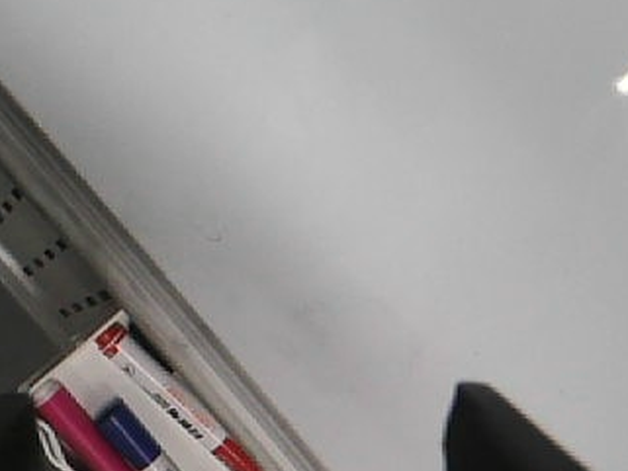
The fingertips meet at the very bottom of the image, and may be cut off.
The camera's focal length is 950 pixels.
How far forward until the jaws are level with the marker at (122,427)? (in inches) Round it.

12 inches.

To grab the marker at (122,427), do I steer left or right?

Left.

